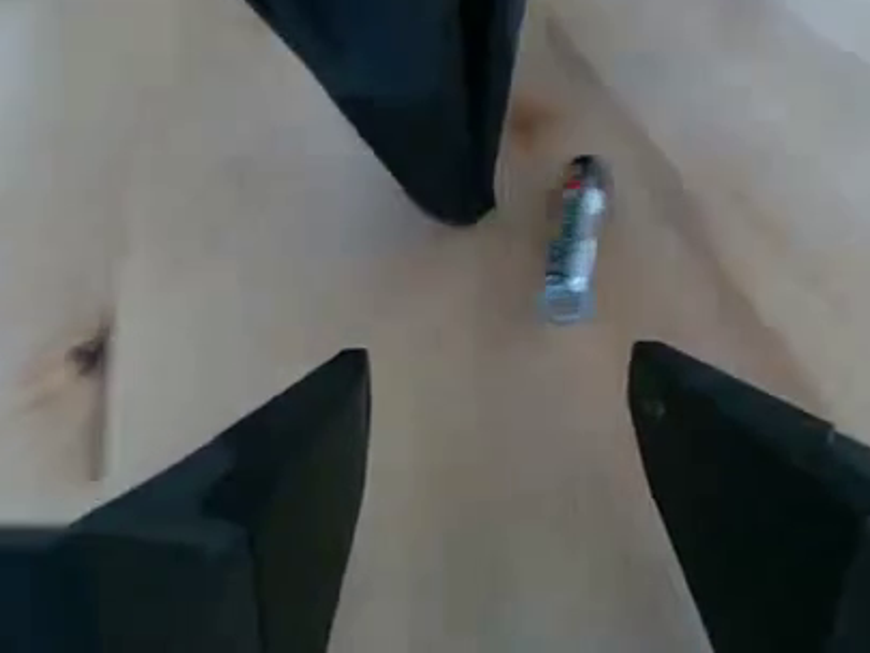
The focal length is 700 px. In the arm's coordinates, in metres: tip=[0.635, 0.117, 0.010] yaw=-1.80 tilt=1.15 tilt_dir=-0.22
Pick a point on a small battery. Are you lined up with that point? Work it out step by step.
Small battery: pixel (568, 288)
Where the gripper would land if lowered vertically: (500, 452)
Gap right in the image ≈ 0.015 m
Gap up in the image ≈ 0.033 m
Image right, in the arm's axes = (cos(yaw), sin(yaw)) = (cos(-1.80), sin(-1.80)) = (-0.227, -0.974)
Image up, in the arm's axes = (-sin(yaw), cos(yaw)) = (0.974, -0.227)
Move = gap right * image right + gap up * image up = 0.015 * (-0.227, -0.974) + 0.033 * (0.974, -0.227) = (0.029, -0.022) m
New position = tip + move = (0.635, 0.117) + (0.029, -0.022) = (0.664, 0.095) m
Distance to move = sqrt(0.029^2 + (-0.022)^2) = 0.036 m
Lined up (within 0.02 m)? 0.036 >= 0.02, so no
